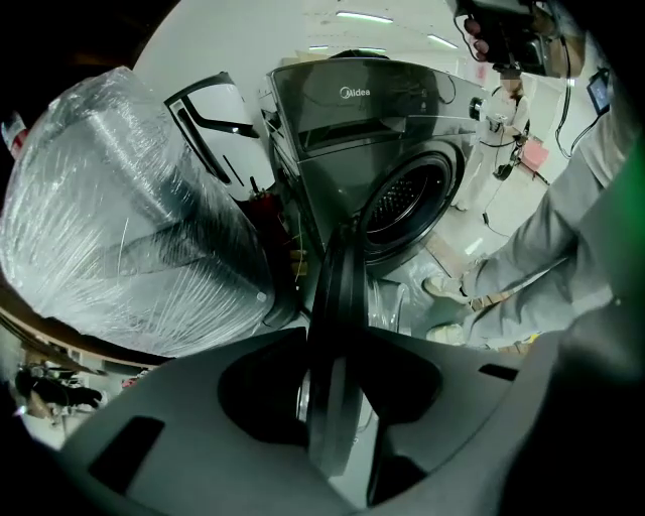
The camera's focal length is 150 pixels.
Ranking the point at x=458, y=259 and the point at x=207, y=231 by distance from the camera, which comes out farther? The point at x=458, y=259.
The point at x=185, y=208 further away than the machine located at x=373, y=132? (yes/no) Yes.
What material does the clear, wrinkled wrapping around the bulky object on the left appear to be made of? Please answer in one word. Plastic
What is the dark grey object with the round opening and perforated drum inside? A front-loading washing machine
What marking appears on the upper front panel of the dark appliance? The brand name "Midea" appears there beside a small round logo.
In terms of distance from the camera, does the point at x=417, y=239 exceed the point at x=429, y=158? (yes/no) Yes.
